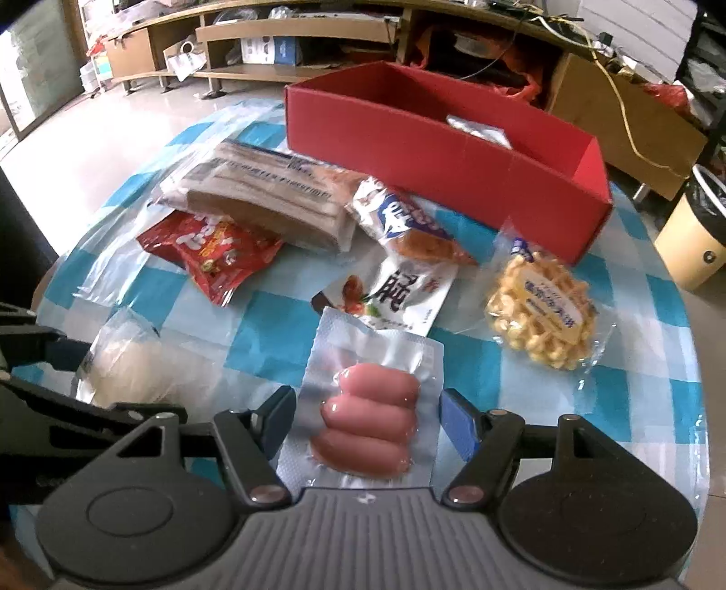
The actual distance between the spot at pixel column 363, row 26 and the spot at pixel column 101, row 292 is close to 81 cm.
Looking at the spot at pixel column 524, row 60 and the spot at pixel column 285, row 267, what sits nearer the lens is the spot at pixel column 285, row 267.
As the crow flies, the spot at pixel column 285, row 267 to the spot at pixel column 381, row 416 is 13 cm.
